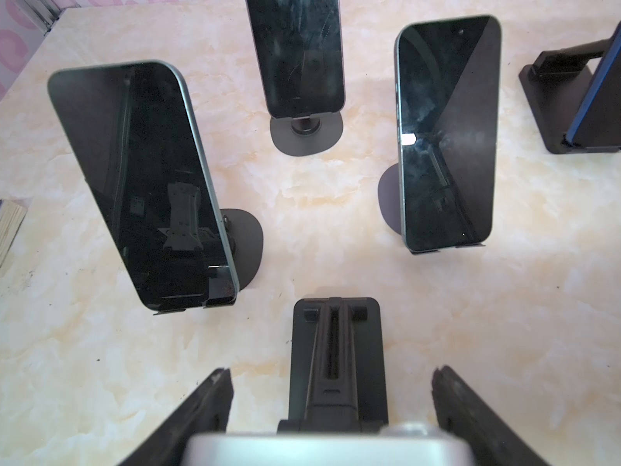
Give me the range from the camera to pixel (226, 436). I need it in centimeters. About 6.2 centimeters.
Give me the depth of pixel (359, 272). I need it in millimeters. About 225 millimeters.
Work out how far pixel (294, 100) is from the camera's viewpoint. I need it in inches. About 9.1 inches.
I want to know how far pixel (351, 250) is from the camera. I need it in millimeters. About 234 millimeters.
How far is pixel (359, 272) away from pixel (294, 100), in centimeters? About 15.3 centimeters.
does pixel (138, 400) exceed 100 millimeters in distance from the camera Yes.
